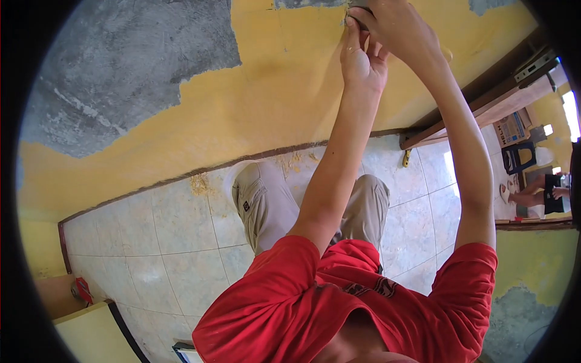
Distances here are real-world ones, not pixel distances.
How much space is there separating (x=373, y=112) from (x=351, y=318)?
0.291m

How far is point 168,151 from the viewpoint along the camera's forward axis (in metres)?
0.500

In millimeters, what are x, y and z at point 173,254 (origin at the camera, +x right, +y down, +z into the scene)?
(-698, 391, 788)

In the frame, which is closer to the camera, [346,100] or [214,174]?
[346,100]

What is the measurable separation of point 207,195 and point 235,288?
0.739m

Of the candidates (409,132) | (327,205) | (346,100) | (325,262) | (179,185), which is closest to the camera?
(346,100)

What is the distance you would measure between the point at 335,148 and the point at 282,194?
0.788 feet

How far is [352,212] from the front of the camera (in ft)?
2.073

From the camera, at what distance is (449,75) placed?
14.5 centimetres

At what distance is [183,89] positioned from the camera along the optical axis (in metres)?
0.271

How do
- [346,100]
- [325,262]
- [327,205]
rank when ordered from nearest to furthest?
[346,100] < [327,205] < [325,262]

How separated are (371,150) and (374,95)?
74.3 cm

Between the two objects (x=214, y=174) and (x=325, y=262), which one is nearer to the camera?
(x=325, y=262)

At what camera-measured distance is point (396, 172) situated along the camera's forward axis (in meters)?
0.926

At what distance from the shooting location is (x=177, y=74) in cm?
22.5

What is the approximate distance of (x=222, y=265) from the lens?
80.4cm

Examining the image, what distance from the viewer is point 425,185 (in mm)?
924

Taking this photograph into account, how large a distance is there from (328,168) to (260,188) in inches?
8.67

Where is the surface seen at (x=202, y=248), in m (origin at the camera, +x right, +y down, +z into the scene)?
(-0.506, 0.335, 0.815)

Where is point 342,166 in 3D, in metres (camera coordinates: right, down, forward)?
(0.067, -0.026, 0.293)

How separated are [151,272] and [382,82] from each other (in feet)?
4.507

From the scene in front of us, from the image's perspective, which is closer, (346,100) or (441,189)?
(346,100)

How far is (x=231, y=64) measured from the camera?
25.6cm
